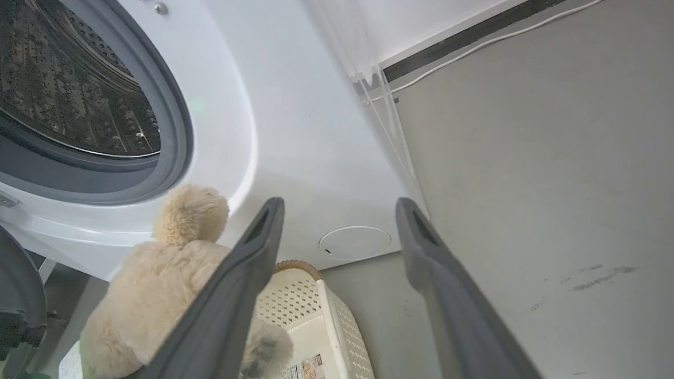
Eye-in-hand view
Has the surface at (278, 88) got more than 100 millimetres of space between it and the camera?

Yes

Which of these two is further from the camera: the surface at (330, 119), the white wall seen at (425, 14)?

white wall seen at (425, 14)

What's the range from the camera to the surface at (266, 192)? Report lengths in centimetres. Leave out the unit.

33.9

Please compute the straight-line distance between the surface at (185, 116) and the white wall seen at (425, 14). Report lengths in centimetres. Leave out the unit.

65.2

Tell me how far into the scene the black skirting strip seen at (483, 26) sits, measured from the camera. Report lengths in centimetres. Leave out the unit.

69.3

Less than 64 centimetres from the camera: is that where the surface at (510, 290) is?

Yes

